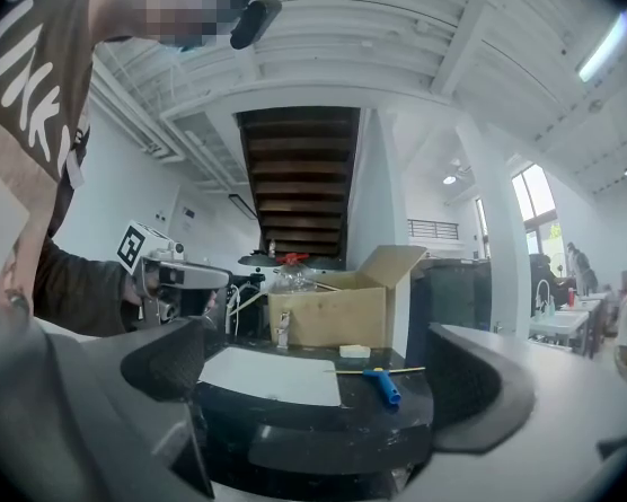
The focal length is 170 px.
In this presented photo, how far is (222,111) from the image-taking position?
121.7cm

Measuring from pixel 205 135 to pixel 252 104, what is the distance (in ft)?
3.134

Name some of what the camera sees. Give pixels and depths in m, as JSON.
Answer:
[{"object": "white board", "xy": [273, 376], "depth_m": 0.463}, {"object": "squeegee", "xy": [387, 382], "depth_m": 0.384}, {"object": "open cardboard box", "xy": [340, 306], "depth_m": 0.728}]

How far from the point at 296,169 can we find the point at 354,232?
1.120 meters

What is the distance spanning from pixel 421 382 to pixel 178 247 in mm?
699

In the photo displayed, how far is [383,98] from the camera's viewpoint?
1.104 meters

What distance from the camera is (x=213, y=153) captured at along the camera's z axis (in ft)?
6.817

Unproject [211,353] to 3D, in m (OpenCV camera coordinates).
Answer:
(-0.378, 0.392, 0.528)

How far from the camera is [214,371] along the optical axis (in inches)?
16.62

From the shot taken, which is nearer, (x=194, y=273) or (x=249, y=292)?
(x=194, y=273)

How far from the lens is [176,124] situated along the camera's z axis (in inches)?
52.17

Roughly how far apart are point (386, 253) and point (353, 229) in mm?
1365

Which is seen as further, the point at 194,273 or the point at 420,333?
the point at 420,333

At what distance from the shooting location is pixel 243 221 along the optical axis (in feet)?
11.865

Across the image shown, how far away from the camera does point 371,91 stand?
1.057 meters

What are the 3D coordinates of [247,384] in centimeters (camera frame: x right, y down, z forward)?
(-18.3, 38.2, 39.8)

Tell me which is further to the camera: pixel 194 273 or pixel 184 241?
pixel 184 241

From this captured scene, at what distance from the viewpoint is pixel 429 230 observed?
5208 mm
